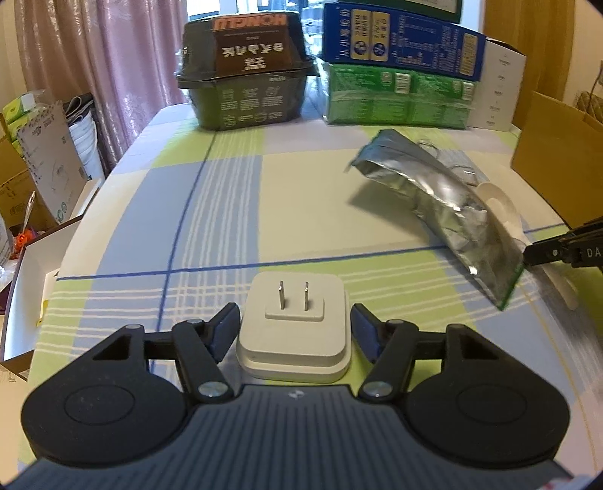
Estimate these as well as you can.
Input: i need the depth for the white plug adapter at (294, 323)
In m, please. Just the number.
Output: 0.131
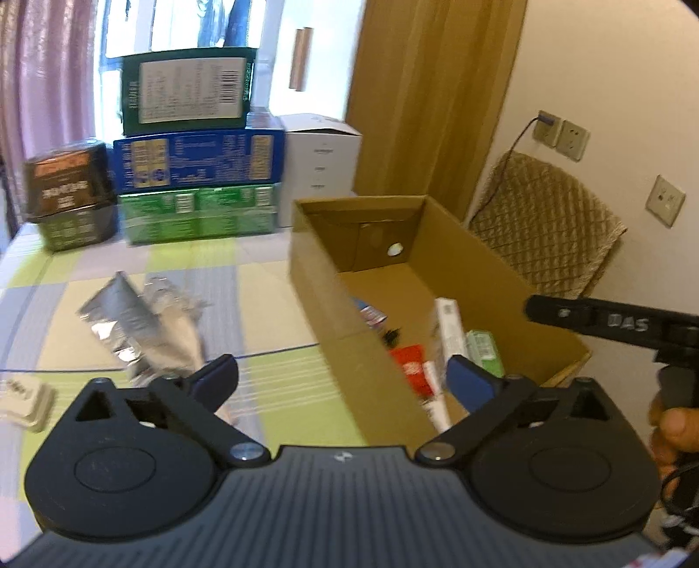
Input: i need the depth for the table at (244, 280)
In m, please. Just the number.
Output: 0.466
